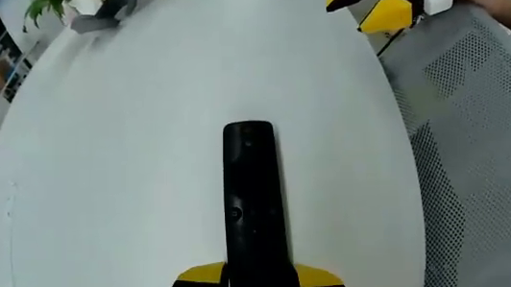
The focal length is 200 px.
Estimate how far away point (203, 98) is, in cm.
17.8
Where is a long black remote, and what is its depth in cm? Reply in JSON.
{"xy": [261, 271], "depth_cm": 10.1}
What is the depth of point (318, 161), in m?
0.152
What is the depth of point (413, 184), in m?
0.142
